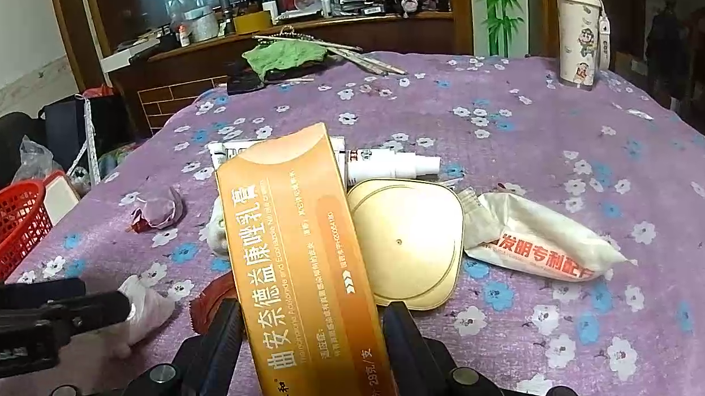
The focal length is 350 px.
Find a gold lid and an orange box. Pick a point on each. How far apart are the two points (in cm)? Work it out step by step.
Gold lid: pixel (408, 246), depth ≈ 16.4 cm
Orange box: pixel (306, 280), depth ≈ 11.4 cm
Difference across the image ≈ 4.9 cm
Depth difference = 16.4 - 11.4 = 5.0 cm
Straight-line distance = sqrt(difference across the image^2 + depth difference^2) = sqrt(4.9^2 + 5.0^2) = 7.0 cm
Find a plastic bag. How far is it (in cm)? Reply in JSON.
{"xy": [145, 314], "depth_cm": 18.7}
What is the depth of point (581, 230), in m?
0.141
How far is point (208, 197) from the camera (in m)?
0.318
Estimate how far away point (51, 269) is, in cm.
26.2
